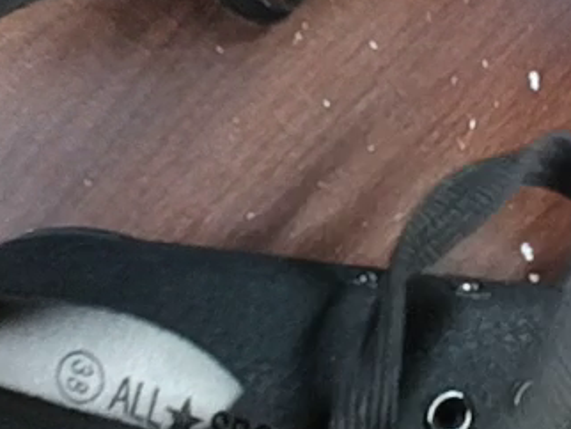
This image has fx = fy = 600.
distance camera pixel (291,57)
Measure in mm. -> About 169 mm.
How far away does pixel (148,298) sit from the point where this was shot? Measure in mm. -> About 104 mm.
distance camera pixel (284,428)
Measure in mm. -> About 97 mm.
